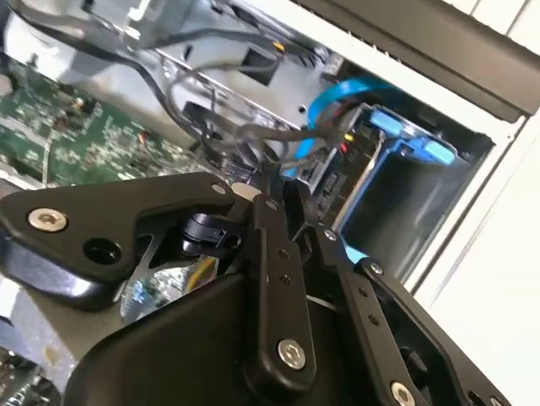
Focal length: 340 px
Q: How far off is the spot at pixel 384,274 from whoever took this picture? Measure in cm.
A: 11.6 centimeters.
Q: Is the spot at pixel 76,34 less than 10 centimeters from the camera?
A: No.
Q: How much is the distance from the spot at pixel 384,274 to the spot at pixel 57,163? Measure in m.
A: 0.340 meters.
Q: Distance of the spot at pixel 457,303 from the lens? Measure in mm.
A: 351 millimeters.
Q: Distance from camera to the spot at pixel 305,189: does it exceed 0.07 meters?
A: Yes.
